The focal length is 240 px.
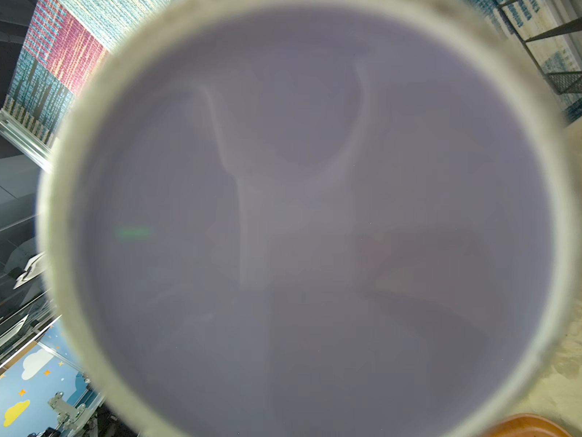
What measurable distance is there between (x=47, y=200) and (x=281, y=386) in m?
0.09

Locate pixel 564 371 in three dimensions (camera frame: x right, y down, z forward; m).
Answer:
(0.293, 0.154, 0.261)

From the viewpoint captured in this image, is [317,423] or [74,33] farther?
[74,33]

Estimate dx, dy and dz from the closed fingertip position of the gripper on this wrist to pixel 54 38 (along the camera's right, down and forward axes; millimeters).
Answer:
(-537, -433, 463)

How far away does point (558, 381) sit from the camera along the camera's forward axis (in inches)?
10.20

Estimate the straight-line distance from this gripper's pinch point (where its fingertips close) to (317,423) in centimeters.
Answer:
3.7

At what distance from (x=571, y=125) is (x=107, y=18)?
3.172 feet

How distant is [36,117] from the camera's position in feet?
2.10

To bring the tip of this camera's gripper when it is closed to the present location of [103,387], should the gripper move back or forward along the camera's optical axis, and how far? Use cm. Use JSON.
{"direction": "back", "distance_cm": 1.9}

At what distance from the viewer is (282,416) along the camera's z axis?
60 millimetres

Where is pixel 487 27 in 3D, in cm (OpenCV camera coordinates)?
(38.4, -34.9, 46.9)

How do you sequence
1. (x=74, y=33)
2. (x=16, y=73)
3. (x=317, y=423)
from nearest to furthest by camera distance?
(x=317, y=423)
(x=74, y=33)
(x=16, y=73)

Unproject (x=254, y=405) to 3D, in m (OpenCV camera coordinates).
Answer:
(-0.011, 0.052, 0.073)

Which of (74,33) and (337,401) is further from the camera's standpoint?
(74,33)

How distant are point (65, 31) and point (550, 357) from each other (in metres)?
1.00

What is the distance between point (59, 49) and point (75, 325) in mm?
782

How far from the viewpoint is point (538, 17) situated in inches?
17.89

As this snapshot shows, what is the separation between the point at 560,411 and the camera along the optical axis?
0.807ft

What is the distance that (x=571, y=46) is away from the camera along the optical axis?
46.0cm

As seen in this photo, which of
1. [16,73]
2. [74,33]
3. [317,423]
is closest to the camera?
[317,423]

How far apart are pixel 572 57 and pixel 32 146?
1269mm

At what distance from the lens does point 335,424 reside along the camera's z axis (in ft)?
0.24

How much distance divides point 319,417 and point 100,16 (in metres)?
0.78

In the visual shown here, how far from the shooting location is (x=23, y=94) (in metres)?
0.62

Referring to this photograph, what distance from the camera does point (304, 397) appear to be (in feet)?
0.21
